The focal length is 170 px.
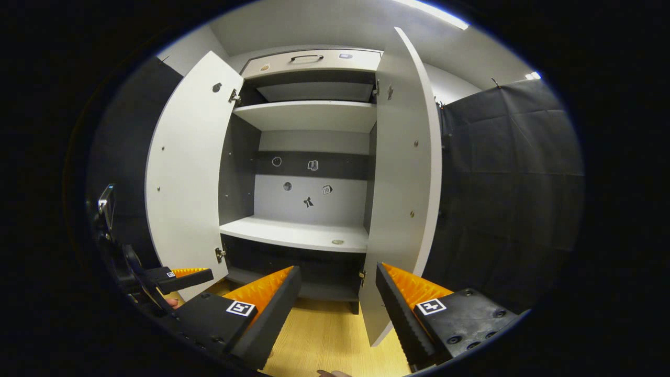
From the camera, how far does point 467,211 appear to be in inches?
30.73

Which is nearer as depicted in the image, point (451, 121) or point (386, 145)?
point (386, 145)

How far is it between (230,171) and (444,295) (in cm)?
62.9

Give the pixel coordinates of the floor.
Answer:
(324,340)

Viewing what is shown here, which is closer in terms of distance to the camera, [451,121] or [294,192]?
[294,192]

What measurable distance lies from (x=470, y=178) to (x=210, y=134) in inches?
49.70

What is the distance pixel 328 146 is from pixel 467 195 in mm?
877

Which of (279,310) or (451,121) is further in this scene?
(451,121)

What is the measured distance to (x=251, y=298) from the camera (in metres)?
0.081

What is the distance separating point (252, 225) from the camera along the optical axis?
0.522 metres

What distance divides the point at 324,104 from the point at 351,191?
391 millimetres

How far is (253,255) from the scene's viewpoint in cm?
65.6

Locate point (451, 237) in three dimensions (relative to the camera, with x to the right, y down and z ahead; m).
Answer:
(0.741, 0.328, 0.854)

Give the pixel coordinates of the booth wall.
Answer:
(502, 183)

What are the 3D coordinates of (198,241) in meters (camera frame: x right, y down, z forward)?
(-0.384, 0.155, 0.328)

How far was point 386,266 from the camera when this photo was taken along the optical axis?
136 millimetres

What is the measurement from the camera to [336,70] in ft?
1.347

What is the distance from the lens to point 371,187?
21.83 inches

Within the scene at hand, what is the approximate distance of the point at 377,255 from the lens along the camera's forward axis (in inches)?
12.55
